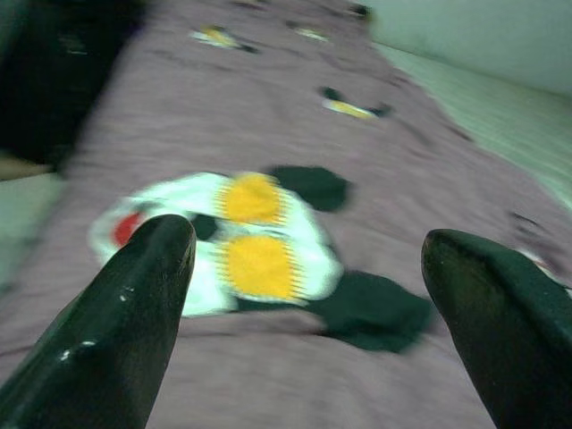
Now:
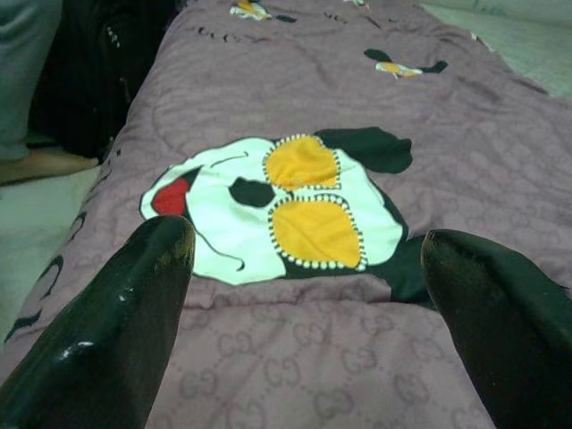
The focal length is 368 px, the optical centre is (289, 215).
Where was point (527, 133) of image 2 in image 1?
[453, 180]
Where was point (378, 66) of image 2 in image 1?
[330, 105]
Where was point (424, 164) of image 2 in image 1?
[361, 204]
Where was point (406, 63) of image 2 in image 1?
[355, 104]
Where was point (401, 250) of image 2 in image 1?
[338, 287]
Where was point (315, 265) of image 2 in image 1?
[256, 299]
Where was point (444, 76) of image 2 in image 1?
[387, 119]
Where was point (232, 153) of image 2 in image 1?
[186, 186]
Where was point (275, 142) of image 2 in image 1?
[228, 177]
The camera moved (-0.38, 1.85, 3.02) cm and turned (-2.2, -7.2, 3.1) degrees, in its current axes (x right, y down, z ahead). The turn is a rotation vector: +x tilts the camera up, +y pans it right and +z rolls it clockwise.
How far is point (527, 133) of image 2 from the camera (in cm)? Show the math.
Same point in image 1: (453, 180)
Lens distortion: small
Without the rotation = (453, 180) rotated by (2.2, 7.2, -3.1) degrees = (510, 152)
Shift in y = 152 - 133 = 19 px
Pixels from centre = 152 - 215 = -63 px
Depth = (focal length * move down - pixels from centre * move ahead) / shift = (368 * 1.85 - (-63) * 3.02) / 19 = (680.8 - (-190.26)) / 19 = 871.06 / 19 = 45.8 cm
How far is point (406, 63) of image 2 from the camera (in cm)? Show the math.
Same point in image 1: (355, 104)
Lens distortion: small
Without the rotation = (355, 104) rotated by (2.2, 7.2, -3.1) degrees = (398, 80)
Shift in y = 80 - 63 = 17 px
Pixels from centre = 80 - 215 = -135 px
Depth = (focal length * move down - pixels from centre * move ahead) / shift = (368 * 1.85 - (-135) * 3.02) / 17 = (680.8 - (-407.7)) / 17 = 1088.5 / 17 = 64.0 cm
